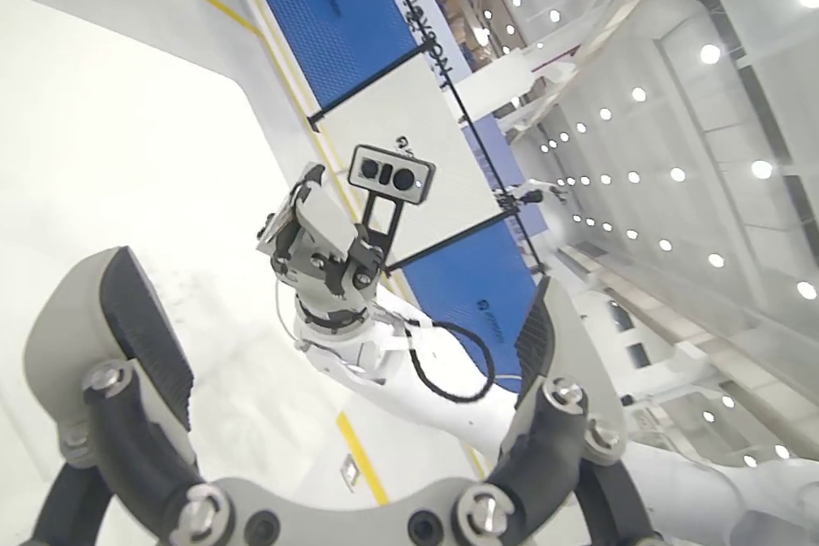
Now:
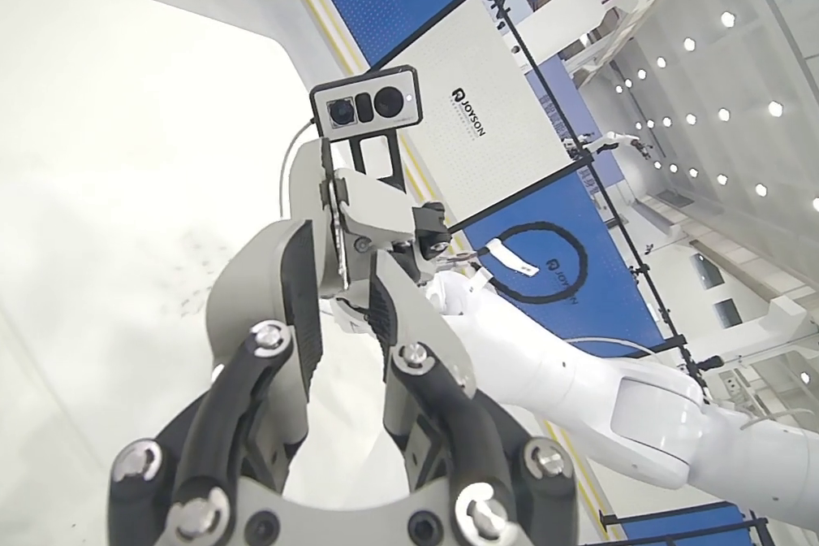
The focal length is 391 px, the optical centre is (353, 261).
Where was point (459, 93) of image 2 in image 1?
[402, 140]
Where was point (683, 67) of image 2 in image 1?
[599, 133]
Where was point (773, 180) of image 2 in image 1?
[676, 237]
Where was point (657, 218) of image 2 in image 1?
[576, 267]
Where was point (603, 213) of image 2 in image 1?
[527, 259]
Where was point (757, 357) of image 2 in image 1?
[665, 396]
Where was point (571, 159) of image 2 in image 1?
[500, 209]
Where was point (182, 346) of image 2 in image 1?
hidden
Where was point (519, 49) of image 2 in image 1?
[457, 105]
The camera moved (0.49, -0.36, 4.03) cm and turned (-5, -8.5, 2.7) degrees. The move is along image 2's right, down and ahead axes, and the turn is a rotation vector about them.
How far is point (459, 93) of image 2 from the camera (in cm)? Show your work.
Same point in image 1: (402, 140)
Lens distortion: small
With the camera's turn undone = (402, 140) rotated by (5, 8.5, -2.7) degrees = (458, 93)
Parallax in x = 458 − 459 = -1 px, too small to triangulate
Depth by eye ≈ 278.4 cm
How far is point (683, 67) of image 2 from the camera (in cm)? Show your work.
Same point in image 1: (599, 133)
Lens distortion: too large to triangulate
Depth by eye ≈ 521.5 cm
